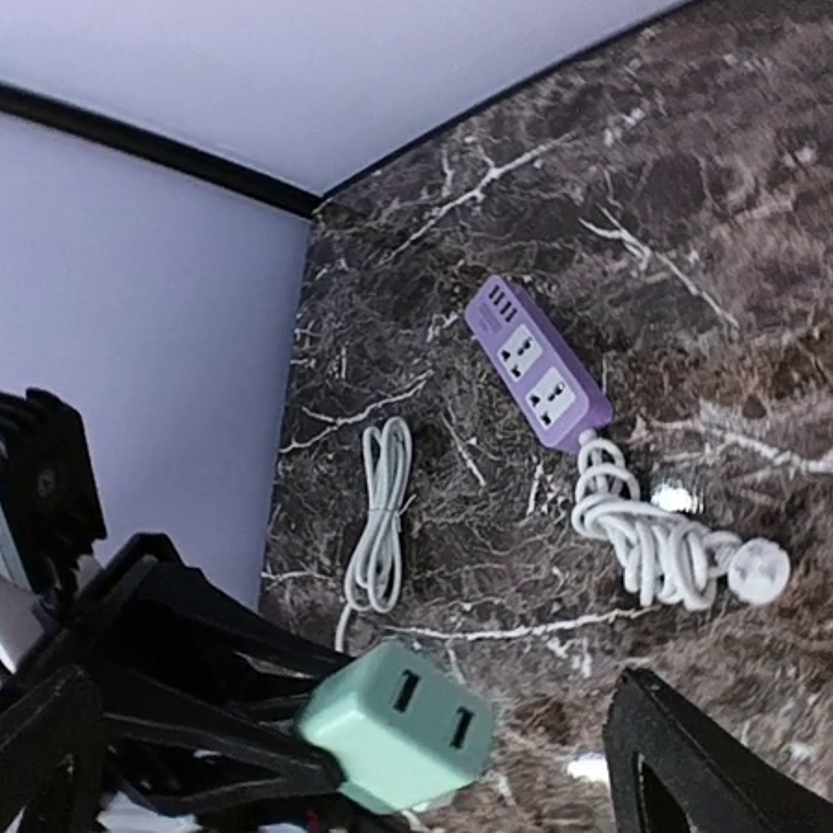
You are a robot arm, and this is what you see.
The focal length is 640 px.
If objects in the photo were listed from top to bottom, which of the purple power strip or the green plug adapter would come earlier?
The purple power strip.
Moving your eyes downward from the top of the picture, which do you hit first: the purple power strip or the green plug adapter?
The purple power strip.
To close the horizontal gap between the purple power strip and the gripper by moving only the gripper, should it be shifted left or right?
Right.
From the camera's perspective, should a hand pushing the purple power strip sideways away from the gripper start on its right or left side?
Left.
If the purple power strip gets picked up only if it is not farther from the camera than the green plug adapter, does the purple power strip get picked up?
No.
